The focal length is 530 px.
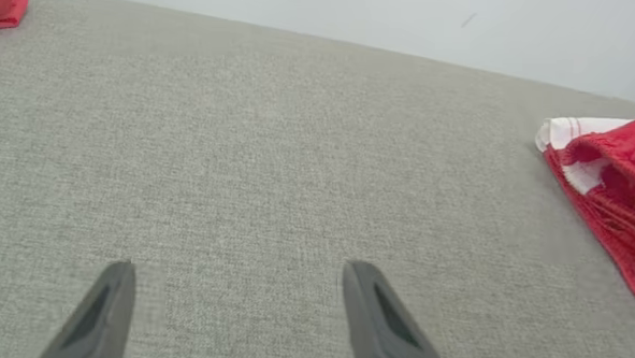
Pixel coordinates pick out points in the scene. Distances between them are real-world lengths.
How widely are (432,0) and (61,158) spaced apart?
0.501 m

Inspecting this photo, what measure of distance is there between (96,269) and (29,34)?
19.2 cm

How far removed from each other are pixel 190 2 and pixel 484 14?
1.069ft

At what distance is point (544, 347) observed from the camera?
21.5 cm

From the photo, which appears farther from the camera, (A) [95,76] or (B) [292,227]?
(A) [95,76]

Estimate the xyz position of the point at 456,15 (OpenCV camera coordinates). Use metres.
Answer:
(0.149, -0.180, 0.632)

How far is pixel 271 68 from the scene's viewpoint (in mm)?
341

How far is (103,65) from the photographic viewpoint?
28.9cm

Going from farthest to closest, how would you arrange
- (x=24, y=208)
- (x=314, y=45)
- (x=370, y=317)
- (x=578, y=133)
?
(x=314, y=45)
(x=578, y=133)
(x=24, y=208)
(x=370, y=317)

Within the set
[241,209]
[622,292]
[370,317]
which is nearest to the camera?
[370,317]

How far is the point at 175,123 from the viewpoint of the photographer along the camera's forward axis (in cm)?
25.8

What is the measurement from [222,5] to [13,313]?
0.488 meters

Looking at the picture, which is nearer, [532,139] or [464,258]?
[464,258]

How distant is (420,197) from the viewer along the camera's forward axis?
0.264 meters

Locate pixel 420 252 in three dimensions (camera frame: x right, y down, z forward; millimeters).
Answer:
(43, 31, 233)

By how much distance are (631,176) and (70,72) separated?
0.288 m

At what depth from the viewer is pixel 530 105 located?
0.414 metres

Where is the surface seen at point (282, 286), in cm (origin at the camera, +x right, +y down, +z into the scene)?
(-1.4, 4.0, 19.7)

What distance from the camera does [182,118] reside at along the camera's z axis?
262 millimetres

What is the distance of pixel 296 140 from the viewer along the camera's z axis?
273 millimetres

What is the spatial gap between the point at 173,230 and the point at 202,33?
0.669ft

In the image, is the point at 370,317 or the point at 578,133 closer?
the point at 370,317

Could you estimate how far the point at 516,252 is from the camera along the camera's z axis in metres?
0.252
